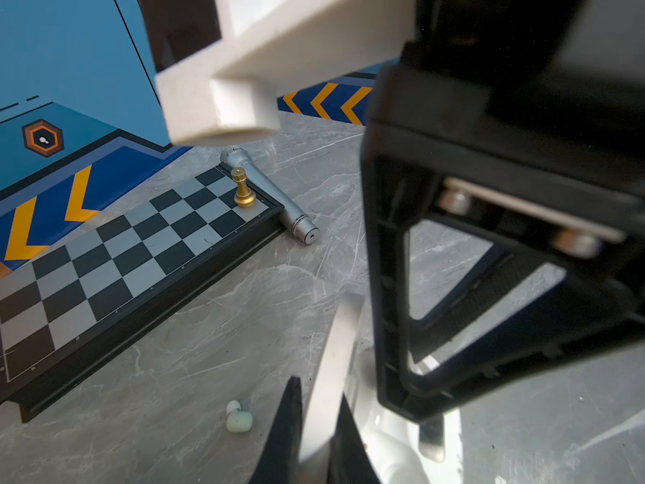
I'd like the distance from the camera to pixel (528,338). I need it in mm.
Estimated at 65mm.
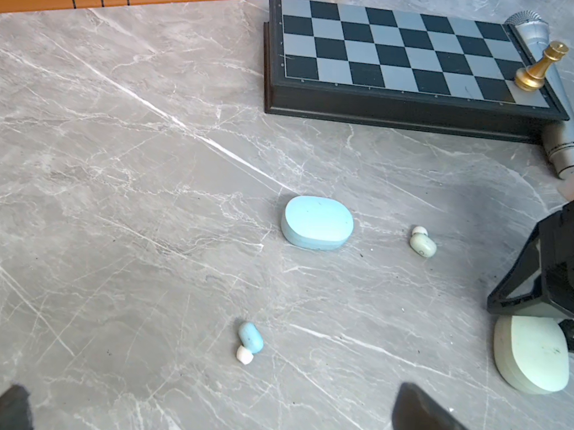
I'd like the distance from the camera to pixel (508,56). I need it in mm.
Estimated at 495mm.
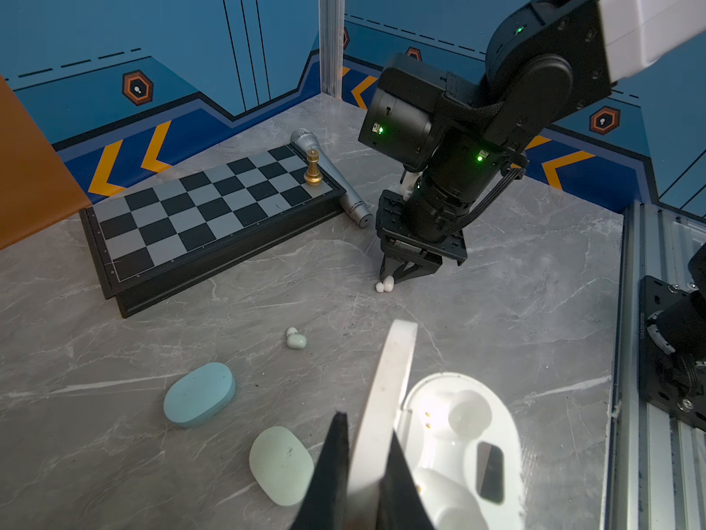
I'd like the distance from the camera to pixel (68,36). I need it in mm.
Estimated at 377mm.
